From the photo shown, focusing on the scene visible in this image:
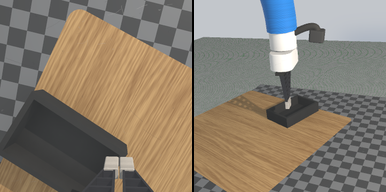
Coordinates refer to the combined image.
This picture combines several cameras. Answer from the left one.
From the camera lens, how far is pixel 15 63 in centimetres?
21.0

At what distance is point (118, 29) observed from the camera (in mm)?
192

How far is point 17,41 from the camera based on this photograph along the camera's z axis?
8.14 inches

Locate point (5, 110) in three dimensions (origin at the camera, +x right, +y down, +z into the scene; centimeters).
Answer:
(-10.0, 1.6, 21.7)

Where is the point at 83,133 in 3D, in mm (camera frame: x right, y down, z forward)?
(-13, 41, 205)

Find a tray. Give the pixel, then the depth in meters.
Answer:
(58,144), 0.210 meters

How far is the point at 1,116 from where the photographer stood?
21.8 centimetres

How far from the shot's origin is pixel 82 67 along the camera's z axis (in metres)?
0.201

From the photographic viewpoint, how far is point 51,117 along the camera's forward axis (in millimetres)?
207

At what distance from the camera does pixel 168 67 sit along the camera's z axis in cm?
18.9

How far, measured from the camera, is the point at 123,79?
19.6 centimetres

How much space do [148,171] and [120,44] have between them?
5.75 inches
